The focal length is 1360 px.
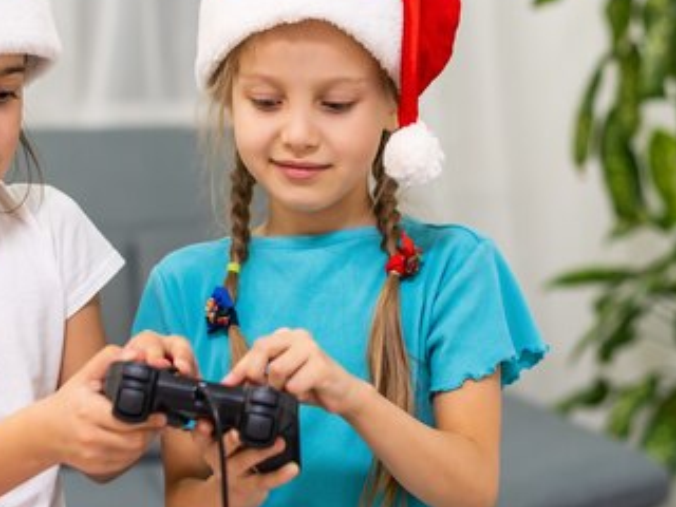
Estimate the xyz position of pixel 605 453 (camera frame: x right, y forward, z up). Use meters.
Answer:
(0.37, 1.92, -0.28)

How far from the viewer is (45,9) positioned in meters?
1.11

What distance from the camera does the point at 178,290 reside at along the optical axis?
1162 millimetres

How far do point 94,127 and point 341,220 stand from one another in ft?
3.30

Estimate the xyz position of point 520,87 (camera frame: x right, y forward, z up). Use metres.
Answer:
(0.35, 2.59, 0.31)

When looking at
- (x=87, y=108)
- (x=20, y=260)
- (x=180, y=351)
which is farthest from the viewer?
(x=87, y=108)

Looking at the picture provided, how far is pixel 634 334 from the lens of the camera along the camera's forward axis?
2.44 m

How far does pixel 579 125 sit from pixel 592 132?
72mm

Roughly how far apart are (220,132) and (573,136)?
1.41m

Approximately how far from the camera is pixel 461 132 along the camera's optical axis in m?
2.54

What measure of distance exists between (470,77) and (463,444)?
1559 millimetres

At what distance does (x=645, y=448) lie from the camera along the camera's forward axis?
2337 mm

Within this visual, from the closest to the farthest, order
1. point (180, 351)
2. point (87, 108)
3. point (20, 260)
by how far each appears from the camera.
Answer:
1. point (180, 351)
2. point (20, 260)
3. point (87, 108)

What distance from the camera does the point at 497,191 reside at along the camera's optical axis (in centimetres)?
255

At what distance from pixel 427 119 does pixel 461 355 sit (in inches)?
55.6

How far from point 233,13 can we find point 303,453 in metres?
0.37

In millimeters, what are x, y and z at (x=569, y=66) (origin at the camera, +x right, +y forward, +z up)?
(440, 2603, 356)

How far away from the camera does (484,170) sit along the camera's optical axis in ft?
8.35

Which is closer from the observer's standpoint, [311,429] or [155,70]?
[311,429]

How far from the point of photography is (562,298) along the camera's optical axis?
263 centimetres

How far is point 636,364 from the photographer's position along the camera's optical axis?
2727 mm

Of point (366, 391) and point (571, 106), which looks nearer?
point (366, 391)

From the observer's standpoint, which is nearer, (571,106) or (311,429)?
(311,429)
